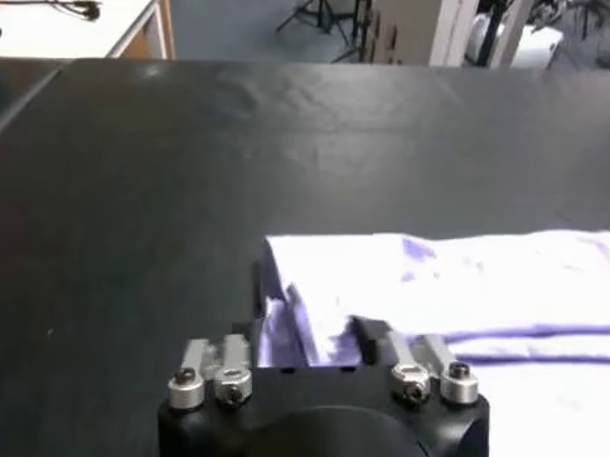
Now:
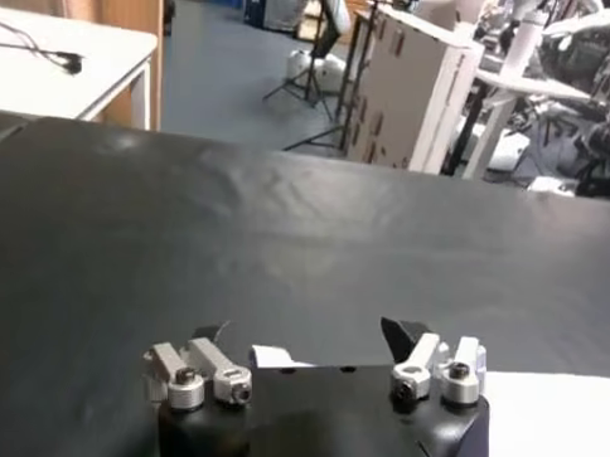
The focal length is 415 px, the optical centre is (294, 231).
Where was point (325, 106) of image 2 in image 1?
[340, 30]
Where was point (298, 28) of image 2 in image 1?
out of view
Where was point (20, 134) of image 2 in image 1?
[62, 75]
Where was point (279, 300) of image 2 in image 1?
[297, 175]
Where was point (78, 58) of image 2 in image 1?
[95, 4]
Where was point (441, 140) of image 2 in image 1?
[457, 43]
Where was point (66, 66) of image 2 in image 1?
[85, 13]
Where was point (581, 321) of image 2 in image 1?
[568, 171]
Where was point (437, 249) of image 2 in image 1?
[438, 127]
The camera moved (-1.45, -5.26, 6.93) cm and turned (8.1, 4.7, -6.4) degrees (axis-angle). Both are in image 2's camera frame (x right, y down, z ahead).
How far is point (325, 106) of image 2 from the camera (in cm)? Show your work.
Match in image 1: (340, 30)
Lens distortion: small
Corrected for the turn = (340, 30) rotated by (-8.1, -4.7, 6.4) degrees = (322, 103)
Disparity in x = 322 - 325 = -3 px, too small to triangulate
Estimated depth ~ 346.3 cm
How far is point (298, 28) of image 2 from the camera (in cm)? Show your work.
Match in image 1: out of view, so can't triangulate
Estimated depth ~ 566.1 cm
